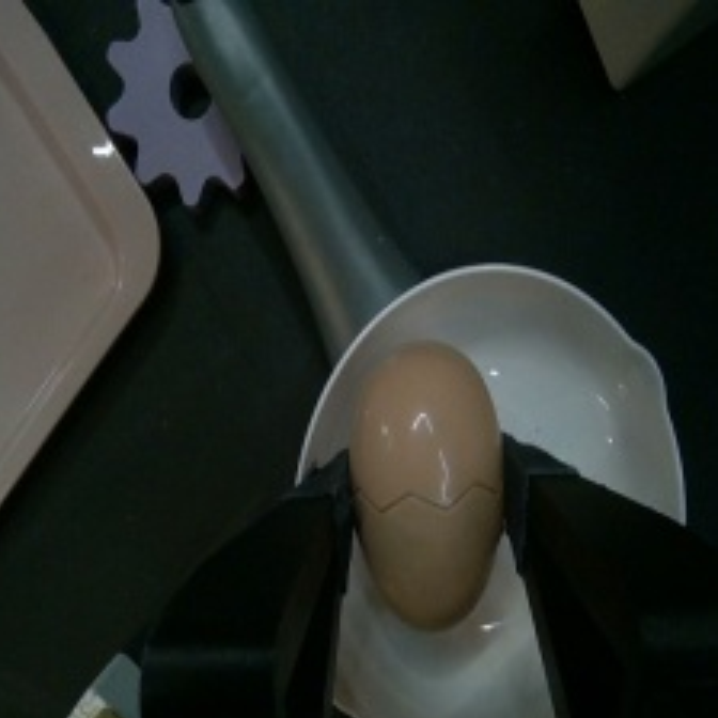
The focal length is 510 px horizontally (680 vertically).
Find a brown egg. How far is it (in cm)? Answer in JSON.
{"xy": [424, 450], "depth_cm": 11.4}
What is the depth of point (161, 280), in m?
0.163
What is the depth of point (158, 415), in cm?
16.3
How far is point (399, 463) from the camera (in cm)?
11.5
